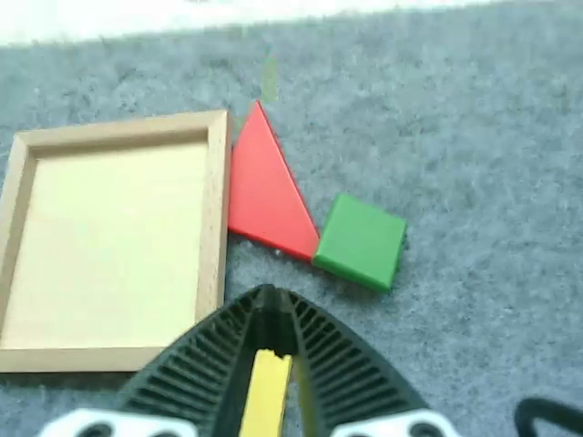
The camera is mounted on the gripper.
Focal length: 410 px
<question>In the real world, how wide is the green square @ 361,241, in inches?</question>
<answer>The real-world width of the green square @ 361,241 is close to 1.3 in.</answer>
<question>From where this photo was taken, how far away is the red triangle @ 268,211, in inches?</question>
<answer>Along the camera's viewing axis, the red triangle @ 268,211 is 7.7 in out.</answer>
